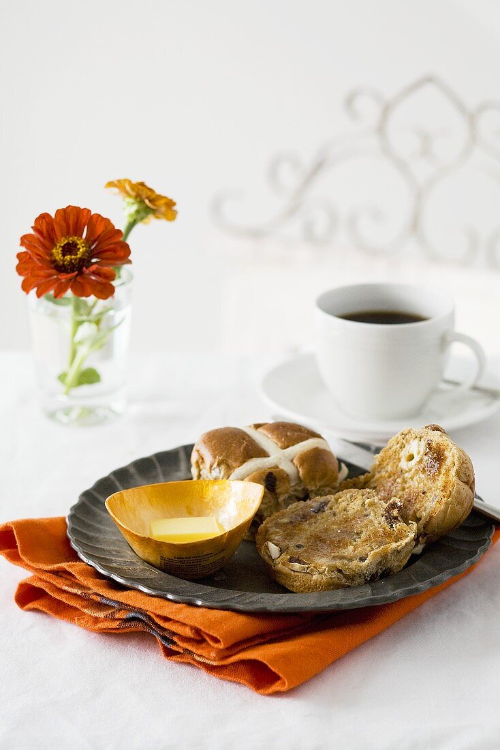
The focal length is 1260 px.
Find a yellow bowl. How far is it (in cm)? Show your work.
Pixel: (180, 506)
Endpoints: (118, 526), (253, 517)
Span in the image = sqrt((253 - 118)^2 + (526 - 517)^2) = 135 px
True span: about 6.8 cm
Depth = focal length * true span / span in the image = 1260 * 6.8 / 135 = 63.5 cm
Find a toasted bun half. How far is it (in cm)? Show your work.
Pixel: (335, 541)
Endpoints: (259, 552), (416, 530)
Span in the image = sqrt((416 - 259)^2 + (552 - 530)^2) = 159 px
True span: about 7.8 cm
Depth = focal length * true span / span in the image = 1260 * 7.8 / 159 = 61.8 cm
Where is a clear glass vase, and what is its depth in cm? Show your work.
Pixel: (82, 354)
Endpoints: (75, 423), (86, 297)
Span in the image = sqrt((86 - 75)^2 + (423 - 297)^2) = 126 px
True span: about 8.4 cm
Depth = focal length * true span / span in the image = 1260 * 8.4 / 126 = 84.0 cm
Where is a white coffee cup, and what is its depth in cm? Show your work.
Pixel: (386, 350)
Endpoints: (315, 343), (483, 355)
Span in the image = sqrt((483 - 315)^2 + (355 - 343)^2) = 168 px
True span: about 11.0 cm
Depth = focal length * true span / span in the image = 1260 * 11.0 / 168 = 82.5 cm
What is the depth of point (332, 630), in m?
0.588
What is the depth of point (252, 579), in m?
0.625
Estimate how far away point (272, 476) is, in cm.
66.9
